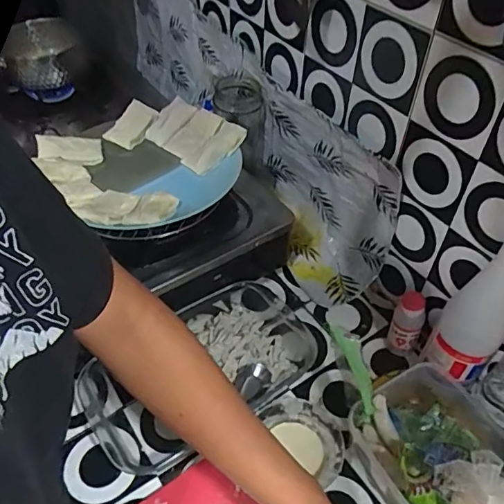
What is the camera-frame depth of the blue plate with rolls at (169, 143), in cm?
69.0
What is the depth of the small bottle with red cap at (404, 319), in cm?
65.7
